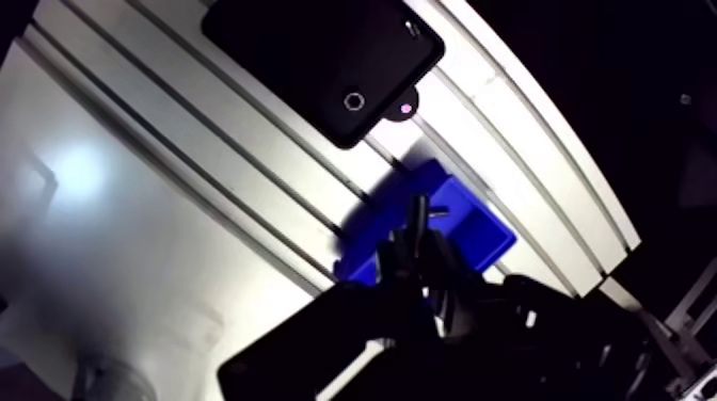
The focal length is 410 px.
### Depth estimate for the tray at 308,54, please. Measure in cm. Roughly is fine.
38

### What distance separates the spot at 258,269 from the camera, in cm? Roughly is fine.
47

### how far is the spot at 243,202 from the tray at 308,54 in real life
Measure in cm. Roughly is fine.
18

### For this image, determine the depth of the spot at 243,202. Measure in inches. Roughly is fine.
18

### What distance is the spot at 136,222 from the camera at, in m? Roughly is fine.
0.45

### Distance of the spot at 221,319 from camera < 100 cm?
Yes

